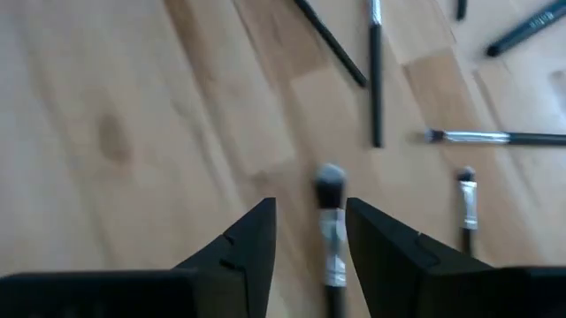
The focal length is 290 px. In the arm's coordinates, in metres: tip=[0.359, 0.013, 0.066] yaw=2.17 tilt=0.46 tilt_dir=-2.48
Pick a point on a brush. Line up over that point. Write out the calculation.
Brush: at (331, 175)
Going straight down, the gripper lands at: (308, 199)
Error right in the image ≈ 0.015 m
Error up in the image ≈ 0.015 m
Image right, in the arm's axes = (cos(yaw), sin(yaw)) = (cos(2.17), sin(2.17)) = (-0.564, 0.826)
Image up, in the arm's axes = (-sin(yaw), cos(yaw)) = (-0.826, -0.564)
Move = error right × image right + error up × image up = 0.015 × (-0.564, 0.826) + 0.015 × (-0.826, -0.564) = (-0.021, 0.004) m
Goal = tip + move = (0.359, 0.013) + (-0.021, 0.004) = (0.338, 0.017) m
Length of the move = √((-0.021)² + 0.004²) = 0.021 m
Lined up before the move (within 0.02 m)? 0.021 ≥ 0.02, so no
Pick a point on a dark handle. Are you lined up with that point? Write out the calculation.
Dark handle: at (376, 96)
Going straight down, the gripper lands at: (308, 199)
Error right in the image ≈ 0.045 m
Error up in the image ≈ 0.067 m
Image right, in the arm's axes = (cos(yaw), sin(yaw)) = (cos(2.17), sin(2.17)) = (-0.564, 0.826)
Image up, in the arm's axes = (-sin(yaw), cos(yaw)) = (-0.826, -0.564)
Move = error right × image right + error up × image up = 0.045 × (-0.564, 0.826) + 0.067 × (-0.826, -0.564) = (-0.081, -0.001) m
Goal = tip + move = (0.359, 0.013) + (-0.081, -0.001) = (0.278, 0.012) m
Length of the move = √((-0.081)² + (-0.001)²) = 0.081 m
Lined up (within 0.02 m)? 0.081 ≥ 0.02, so no
